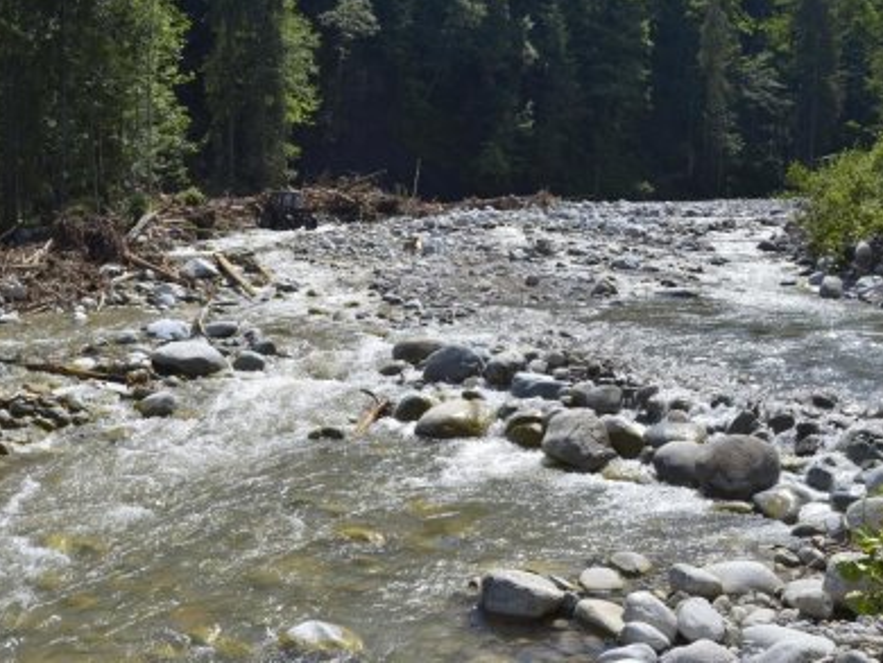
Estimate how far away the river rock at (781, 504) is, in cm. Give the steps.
Endpoints: (753, 497), (797, 516)
Physical size: about 34.2 cm
Size in the image = sqrt((797 - 753)^2 + (516 - 497)^2) = 48 px
Focal length: about 1030 px
Depth = focal length * physical size / size in the image = 1030 * 34.2 / 48 = 733.9 cm
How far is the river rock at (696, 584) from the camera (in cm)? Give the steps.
Endpoints: (668, 574), (724, 588)
Physical size: about 33.5 cm
Size in the image = sqrt((724 - 668)^2 + (588 - 574)^2) = 58 px
Depth = focal length * physical size / size in the image = 1030 * 33.5 / 58 = 594.9 cm
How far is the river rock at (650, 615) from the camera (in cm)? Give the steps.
Endpoints: (624, 601), (677, 628)
Physical size: about 32.4 cm
Size in the image = sqrt((677 - 624)^2 + (628 - 601)^2) = 59 px
Depth = focal length * physical size / size in the image = 1030 * 32.4 / 59 = 565.6 cm
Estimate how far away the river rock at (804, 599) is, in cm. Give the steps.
Endpoints: (782, 599), (832, 599)
Physical size: about 27.4 cm
Size in the image = 832 - 782 = 50 px
Depth = focal length * physical size / size in the image = 1030 * 27.4 / 50 = 564.4 cm
